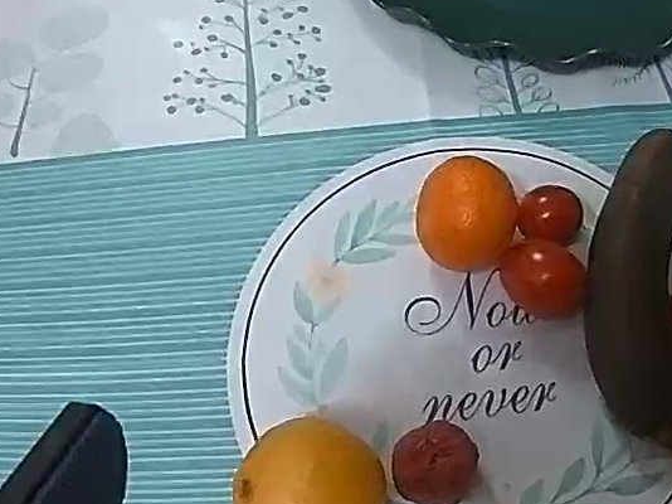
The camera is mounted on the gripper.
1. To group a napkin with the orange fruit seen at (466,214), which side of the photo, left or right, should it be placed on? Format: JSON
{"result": "right"}
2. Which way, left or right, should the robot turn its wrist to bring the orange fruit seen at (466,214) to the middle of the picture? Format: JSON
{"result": "right"}
